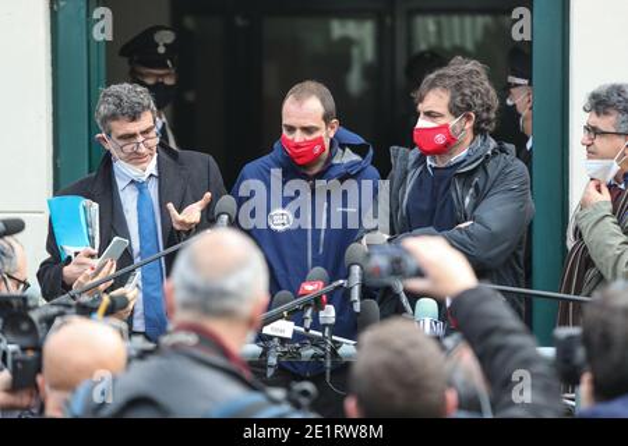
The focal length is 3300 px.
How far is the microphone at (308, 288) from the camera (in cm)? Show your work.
Opposite edges: (315, 266), (310, 328)
Physical size parallel to the image plane: about 22.7 cm
Size in pixels = sqrt((315 - 310)^2 + (328 - 266)^2) = 62 px
Depth = focal length * physical size / size in pixels = 3300 * 22.7 / 62 = 1208.2 cm
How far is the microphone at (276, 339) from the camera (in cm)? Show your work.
Opposite edges: (282, 290), (272, 377)
Physical size parallel to the image plane: about 32.6 cm
Size in pixels = sqrt((282 - 272)^2 + (377 - 290)^2) = 88 px
Depth = focal length * physical size / size in pixels = 3300 * 32.6 / 88 = 1222.5 cm
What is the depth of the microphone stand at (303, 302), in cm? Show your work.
Opposite edges: (261, 321), (347, 281)
Physical size parallel to the image plane: about 33.6 cm
Size in pixels = sqrt((347 - 261)^2 + (321 - 281)^2) = 95 px
Depth = focal length * physical size / size in pixels = 3300 * 33.6 / 95 = 1167.2 cm
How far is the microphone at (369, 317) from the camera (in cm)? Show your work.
Opposite edges: (363, 299), (363, 330)
Physical size parallel to the image plane: about 11.6 cm
Size in pixels = 330 - 299 = 31 px
Depth = focal length * physical size / size in pixels = 3300 * 11.6 / 31 = 1234.8 cm
